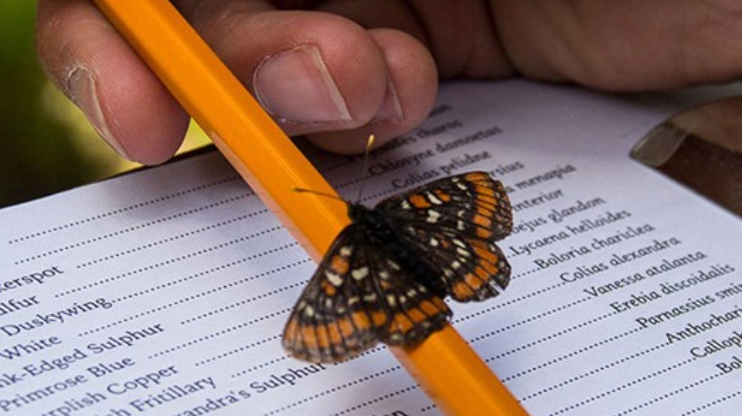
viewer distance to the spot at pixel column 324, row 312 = 29 centimeters
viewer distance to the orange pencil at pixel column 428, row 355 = 29 centimeters
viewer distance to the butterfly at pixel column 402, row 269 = 30 centimeters
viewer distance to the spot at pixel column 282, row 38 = 36 centimeters
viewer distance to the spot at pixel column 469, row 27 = 41 centimeters
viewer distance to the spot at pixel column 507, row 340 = 32 centimeters
